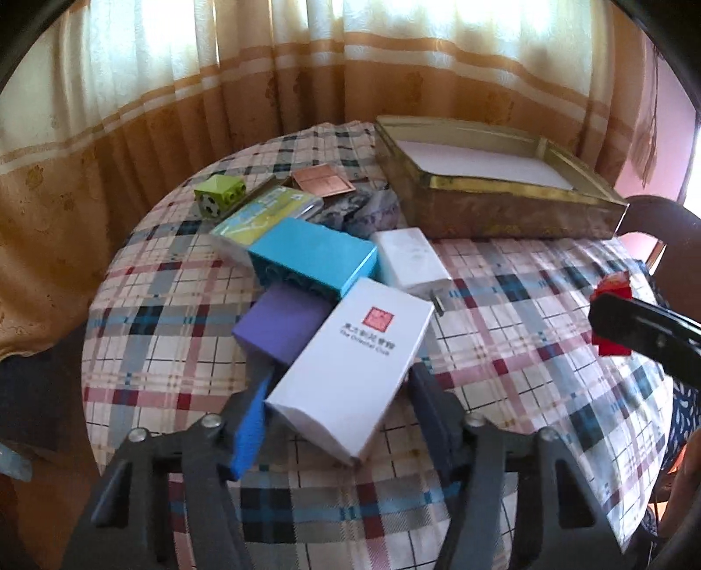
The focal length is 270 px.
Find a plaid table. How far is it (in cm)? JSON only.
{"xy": [504, 351], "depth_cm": 13.0}
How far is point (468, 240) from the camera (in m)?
0.194
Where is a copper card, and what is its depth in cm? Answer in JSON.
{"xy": [322, 180], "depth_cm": 22.9}
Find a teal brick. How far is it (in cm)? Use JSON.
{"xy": [313, 257], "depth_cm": 13.8}
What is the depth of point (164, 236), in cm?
20.1
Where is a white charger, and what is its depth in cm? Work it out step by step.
Position in the image: (410, 259)
Opposite edges: (371, 240), (452, 284)
Apparent size = √((452 - 371)² + (284 - 240)²) = 92 px
Physical size ≈ 5.5 cm
Distance from the camera = focal length × physical size / apparent size = 270 × 5.5 / 92 = 16.1 cm
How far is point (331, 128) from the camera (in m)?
0.382
